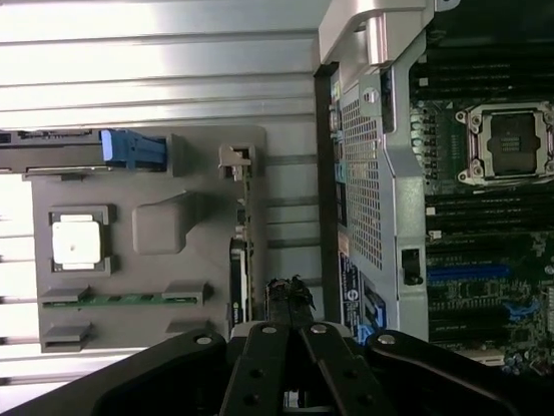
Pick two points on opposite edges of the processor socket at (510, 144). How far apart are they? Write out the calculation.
Physical size: about 7.5 cm
Edge pixels: (509, 103), (511, 184)
Apparent size = sqrt((511 - 509)^2 + (184 - 103)^2) = 81 px
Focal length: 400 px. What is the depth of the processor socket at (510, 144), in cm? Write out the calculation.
Depth = focal length * physical size / apparent size = 400 * 7.5 / 81 = 37.0 cm
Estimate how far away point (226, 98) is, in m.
0.375
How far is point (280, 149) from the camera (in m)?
0.378
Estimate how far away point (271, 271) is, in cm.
38.2
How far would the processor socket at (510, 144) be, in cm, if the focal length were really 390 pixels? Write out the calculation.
Depth = focal length * physical size / apparent size = 390 * 7.5 / 81 = 36.1 cm
